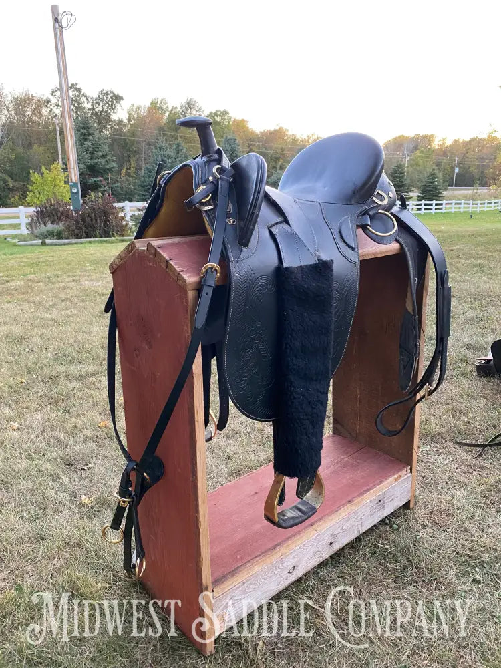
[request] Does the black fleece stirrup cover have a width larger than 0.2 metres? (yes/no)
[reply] no
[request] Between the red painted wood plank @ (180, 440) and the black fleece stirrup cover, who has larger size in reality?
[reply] the red painted wood plank
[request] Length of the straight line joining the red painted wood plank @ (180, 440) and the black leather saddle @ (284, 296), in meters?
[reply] approx. 0.37 metres
